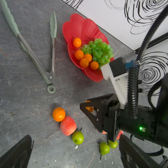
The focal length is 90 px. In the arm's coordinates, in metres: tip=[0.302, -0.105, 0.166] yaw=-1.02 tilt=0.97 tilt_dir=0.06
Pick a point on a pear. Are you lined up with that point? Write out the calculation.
Pear: pixel (77, 137)
Going straight down, the gripper lands at: (35, 130)
Error right in the picture ≈ 0.103 m
Error up in the picture ≈ -0.020 m
Picture right, in the arm's axes = (cos(yaw), sin(yaw)) = (cos(-1.02), sin(-1.02)) = (0.523, -0.852)
Picture up, in the arm's axes = (-sin(yaw), cos(yaw)) = (0.852, 0.523)
Move = error right × picture right + error up × picture up = 0.103 × (0.523, -0.852) + (-0.020) × (0.852, 0.523) = (0.037, -0.098) m
Goal = tip + move = (0.302, -0.105) + (0.037, -0.098) = (0.339, -0.203) m
Length of the move = √(0.037² + (-0.098)²) = 0.105 m
Lined up (within 0.02 m)? 0.105 ≥ 0.02, so no
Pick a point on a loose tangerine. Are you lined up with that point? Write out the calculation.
Loose tangerine: pixel (58, 114)
Going straight down, the gripper lands at: (35, 130)
Error right in the picture ≈ 0.044 m
Error up in the picture ≈ 0.033 m
Picture right, in the arm's axes = (cos(yaw), sin(yaw)) = (cos(-1.02), sin(-1.02)) = (0.523, -0.852)
Picture up, in the arm's axes = (-sin(yaw), cos(yaw)) = (0.852, 0.523)
Move = error right × picture right + error up × picture up = 0.044 × (0.523, -0.852) + 0.033 × (0.852, 0.523) = (0.051, -0.020) m
Goal = tip + move = (0.302, -0.105) + (0.051, -0.020) = (0.353, -0.125) m
Length of the move = √(0.051² + (-0.020)²) = 0.055 m
Lined up (within 0.02 m)? 0.055 ≥ 0.02, so no
